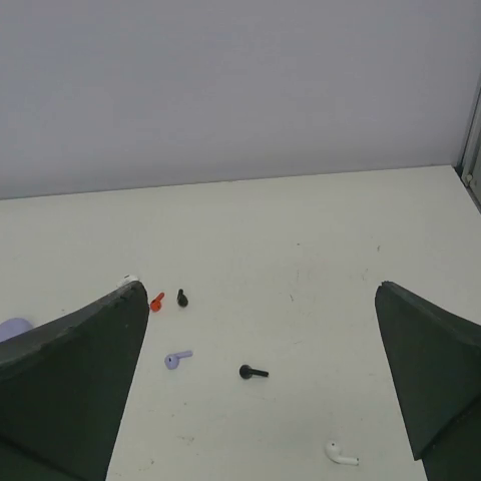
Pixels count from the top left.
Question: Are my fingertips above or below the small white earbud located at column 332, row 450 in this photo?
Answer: Above

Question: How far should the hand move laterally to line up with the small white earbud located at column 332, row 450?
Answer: Right by 6.4 centimetres

